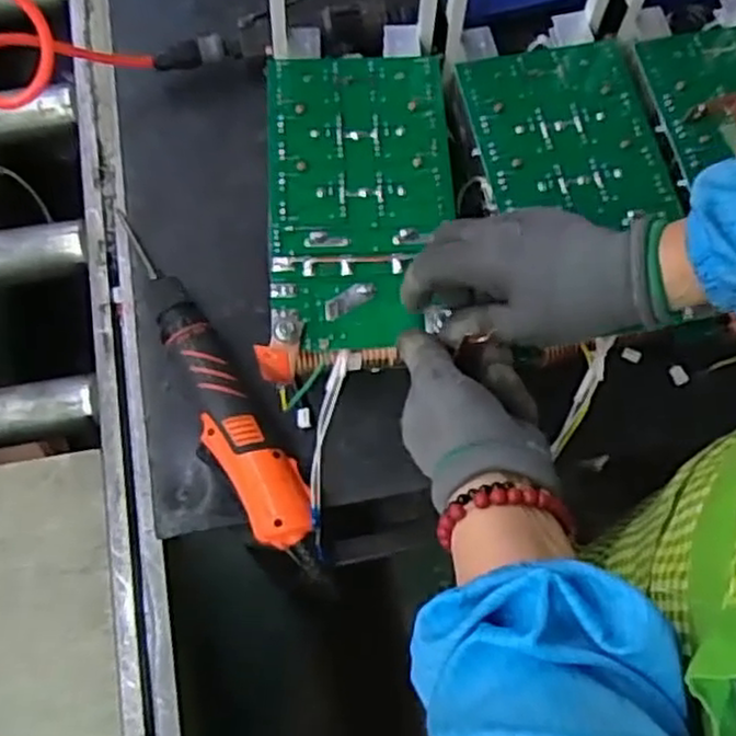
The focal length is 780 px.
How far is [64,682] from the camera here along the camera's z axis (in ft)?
1.810

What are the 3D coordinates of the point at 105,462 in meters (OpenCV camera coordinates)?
(-0.203, 0.073, 0.605)

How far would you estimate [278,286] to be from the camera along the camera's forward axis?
19.97 inches

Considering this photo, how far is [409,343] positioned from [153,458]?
23.7 centimetres

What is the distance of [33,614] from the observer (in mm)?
570

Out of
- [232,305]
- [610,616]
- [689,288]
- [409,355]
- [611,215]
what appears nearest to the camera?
[610,616]

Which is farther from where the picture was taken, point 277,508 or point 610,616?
point 277,508

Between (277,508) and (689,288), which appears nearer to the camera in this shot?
(689,288)

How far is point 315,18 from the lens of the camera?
693 millimetres

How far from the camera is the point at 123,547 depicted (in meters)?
0.590

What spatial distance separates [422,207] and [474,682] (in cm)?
32.0

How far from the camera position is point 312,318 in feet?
1.639

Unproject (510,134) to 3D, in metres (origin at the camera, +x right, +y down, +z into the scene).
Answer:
(0.100, -0.164, 0.549)

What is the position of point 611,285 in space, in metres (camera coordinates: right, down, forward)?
(0.133, -0.045, 0.427)

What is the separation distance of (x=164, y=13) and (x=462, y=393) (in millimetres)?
557

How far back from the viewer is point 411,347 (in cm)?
47.9

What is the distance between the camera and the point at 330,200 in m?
0.529

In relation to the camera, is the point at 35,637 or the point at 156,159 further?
the point at 156,159

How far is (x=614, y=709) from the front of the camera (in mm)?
297

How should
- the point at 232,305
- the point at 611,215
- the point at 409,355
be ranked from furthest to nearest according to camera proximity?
the point at 232,305, the point at 611,215, the point at 409,355

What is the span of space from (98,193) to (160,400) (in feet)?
0.682

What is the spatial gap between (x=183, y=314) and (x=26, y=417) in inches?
6.32

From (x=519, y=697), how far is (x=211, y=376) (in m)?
0.354
